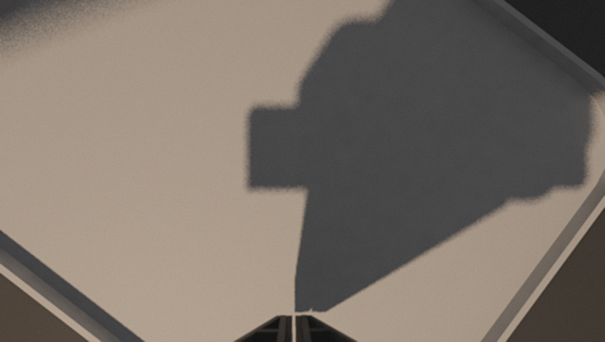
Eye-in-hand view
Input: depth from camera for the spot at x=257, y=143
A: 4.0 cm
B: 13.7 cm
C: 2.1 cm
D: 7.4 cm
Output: B
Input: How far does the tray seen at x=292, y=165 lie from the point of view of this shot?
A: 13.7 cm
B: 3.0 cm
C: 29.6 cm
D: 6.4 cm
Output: A
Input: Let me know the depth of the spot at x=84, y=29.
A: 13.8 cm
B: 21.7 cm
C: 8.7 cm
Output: A
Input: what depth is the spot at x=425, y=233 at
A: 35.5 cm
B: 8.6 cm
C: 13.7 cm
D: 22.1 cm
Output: C
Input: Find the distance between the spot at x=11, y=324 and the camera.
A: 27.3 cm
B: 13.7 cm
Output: B
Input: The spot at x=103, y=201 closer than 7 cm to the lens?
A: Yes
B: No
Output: B
